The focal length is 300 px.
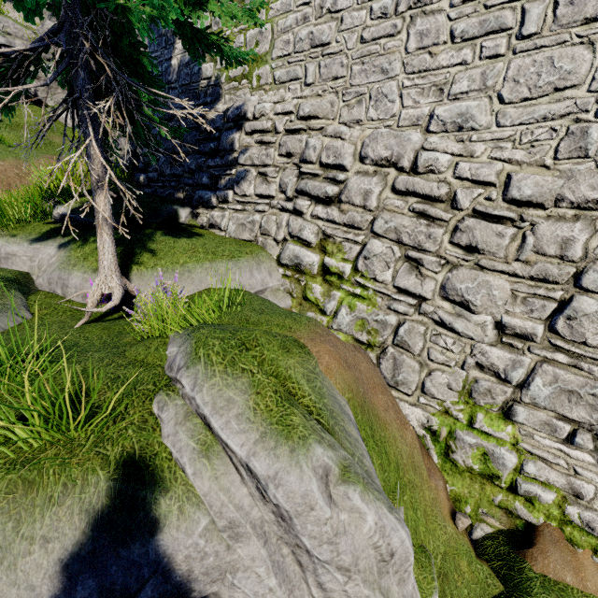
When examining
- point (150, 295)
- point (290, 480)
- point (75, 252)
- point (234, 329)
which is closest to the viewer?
point (290, 480)

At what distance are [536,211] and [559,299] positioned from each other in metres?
1.18

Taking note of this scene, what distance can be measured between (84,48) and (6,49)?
3.27 feet

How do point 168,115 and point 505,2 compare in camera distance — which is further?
point 168,115

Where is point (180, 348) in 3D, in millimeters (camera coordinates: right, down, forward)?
(-1072, 445, 2711)

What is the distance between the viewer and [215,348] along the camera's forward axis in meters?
2.43

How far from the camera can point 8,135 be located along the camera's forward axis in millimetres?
10898

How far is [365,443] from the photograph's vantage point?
324 centimetres

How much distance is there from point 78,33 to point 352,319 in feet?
18.3

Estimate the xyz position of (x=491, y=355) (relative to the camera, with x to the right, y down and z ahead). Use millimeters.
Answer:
(2745, 804, 4254)

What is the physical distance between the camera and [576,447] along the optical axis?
12.7 feet

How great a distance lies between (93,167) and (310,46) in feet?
15.1

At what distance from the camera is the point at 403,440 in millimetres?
3832

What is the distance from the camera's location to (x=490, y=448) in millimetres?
4254

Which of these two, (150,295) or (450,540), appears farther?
(450,540)

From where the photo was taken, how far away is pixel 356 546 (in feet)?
6.64

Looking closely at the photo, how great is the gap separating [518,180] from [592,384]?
107 inches

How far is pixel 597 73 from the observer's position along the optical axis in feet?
11.6

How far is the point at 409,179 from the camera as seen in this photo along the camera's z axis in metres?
4.57

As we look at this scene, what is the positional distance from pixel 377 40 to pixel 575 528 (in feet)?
25.2

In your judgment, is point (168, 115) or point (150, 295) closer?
point (150, 295)

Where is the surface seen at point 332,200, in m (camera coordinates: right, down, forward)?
(0.59, -1.76, 5.34)

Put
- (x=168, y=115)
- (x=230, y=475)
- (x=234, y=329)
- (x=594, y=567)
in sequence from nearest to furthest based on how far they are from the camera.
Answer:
(x=230, y=475), (x=234, y=329), (x=594, y=567), (x=168, y=115)
